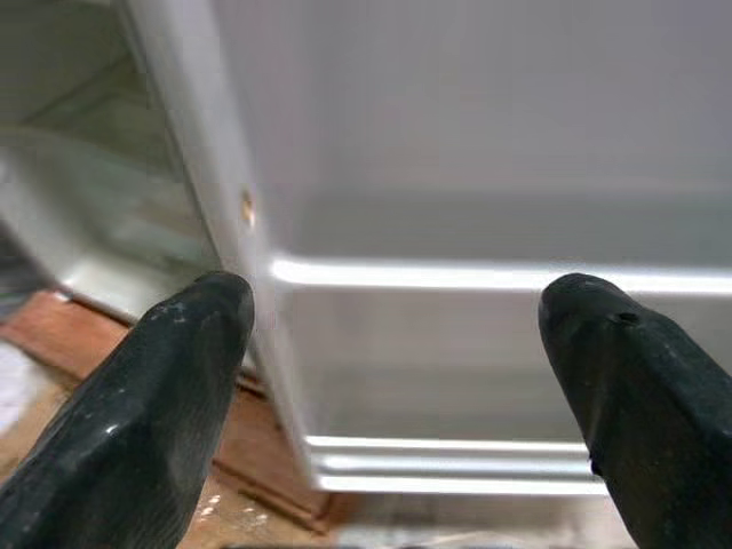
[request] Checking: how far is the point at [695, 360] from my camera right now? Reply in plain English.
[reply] Somewhere near 6.3 cm.
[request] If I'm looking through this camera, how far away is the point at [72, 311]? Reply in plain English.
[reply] The point at [72, 311] sits about 73.7 cm away.
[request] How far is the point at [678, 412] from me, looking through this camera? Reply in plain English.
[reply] The depth is 6.0 cm.
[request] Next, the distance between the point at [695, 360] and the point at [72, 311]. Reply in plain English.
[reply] I'd say 85.2 cm.
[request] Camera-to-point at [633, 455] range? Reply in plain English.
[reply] I'd say 7.1 cm.
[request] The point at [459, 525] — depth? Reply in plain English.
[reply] Roughly 72.8 cm from the viewpoint.
